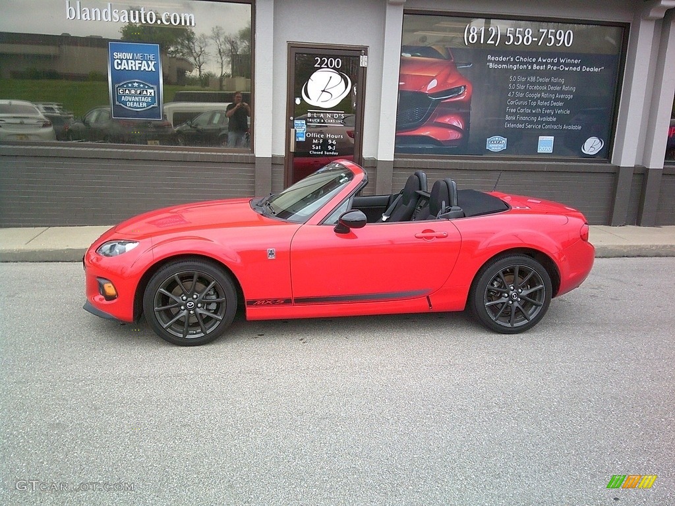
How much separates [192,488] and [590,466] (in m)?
2.15

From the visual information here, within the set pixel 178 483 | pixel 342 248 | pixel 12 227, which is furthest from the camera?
pixel 12 227

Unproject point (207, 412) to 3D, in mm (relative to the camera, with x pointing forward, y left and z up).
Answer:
(3555, 823, -1011)

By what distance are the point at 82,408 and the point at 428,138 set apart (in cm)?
718

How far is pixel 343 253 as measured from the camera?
180 inches

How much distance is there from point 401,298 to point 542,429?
5.43 feet

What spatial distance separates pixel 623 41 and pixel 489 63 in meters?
2.33

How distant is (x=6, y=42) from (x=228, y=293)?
629 centimetres

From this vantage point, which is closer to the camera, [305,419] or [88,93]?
[305,419]

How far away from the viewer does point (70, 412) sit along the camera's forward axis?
3508mm

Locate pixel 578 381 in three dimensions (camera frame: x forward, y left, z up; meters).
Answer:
(4.12, -1.77, -0.94)

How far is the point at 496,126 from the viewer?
942cm

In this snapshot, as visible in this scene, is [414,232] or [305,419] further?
[414,232]

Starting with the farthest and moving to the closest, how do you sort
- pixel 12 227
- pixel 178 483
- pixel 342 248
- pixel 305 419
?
pixel 12 227
pixel 342 248
pixel 305 419
pixel 178 483

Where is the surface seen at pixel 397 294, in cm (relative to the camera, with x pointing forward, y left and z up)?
(476, -51, -35)

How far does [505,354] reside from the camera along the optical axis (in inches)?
180

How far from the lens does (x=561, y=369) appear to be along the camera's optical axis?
4.32m

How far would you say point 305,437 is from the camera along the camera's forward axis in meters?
3.32

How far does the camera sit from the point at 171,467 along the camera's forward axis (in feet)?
9.86

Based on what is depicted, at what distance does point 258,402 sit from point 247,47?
256 inches

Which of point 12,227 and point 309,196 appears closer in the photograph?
point 309,196

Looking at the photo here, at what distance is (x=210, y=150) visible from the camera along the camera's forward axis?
873 cm

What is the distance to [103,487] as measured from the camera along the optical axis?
2.84 m
